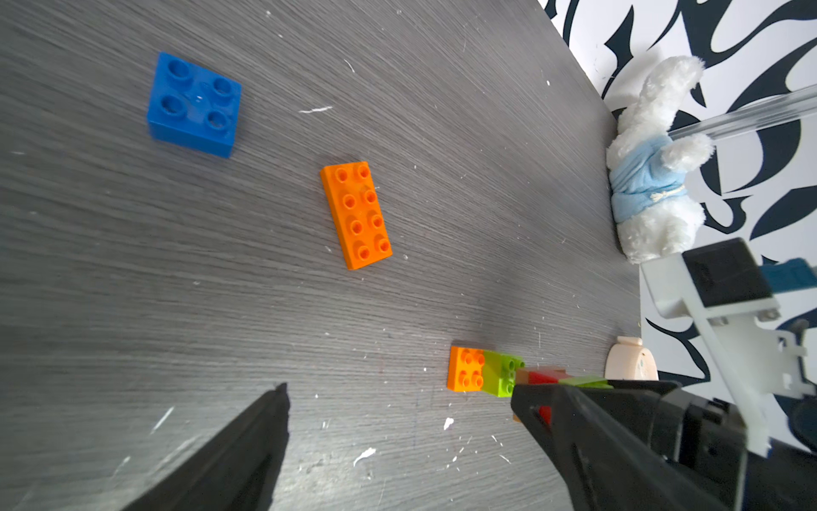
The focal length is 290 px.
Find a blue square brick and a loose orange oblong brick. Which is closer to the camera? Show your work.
Blue square brick: pixel (194, 104), depth ≈ 13.0 cm
Loose orange oblong brick: pixel (355, 214), depth ≈ 18.7 cm
Compare the depths: 13.0 < 18.7
Closer: blue square brick
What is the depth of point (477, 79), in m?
0.307
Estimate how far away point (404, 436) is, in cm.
20.5
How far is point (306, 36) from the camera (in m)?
0.188
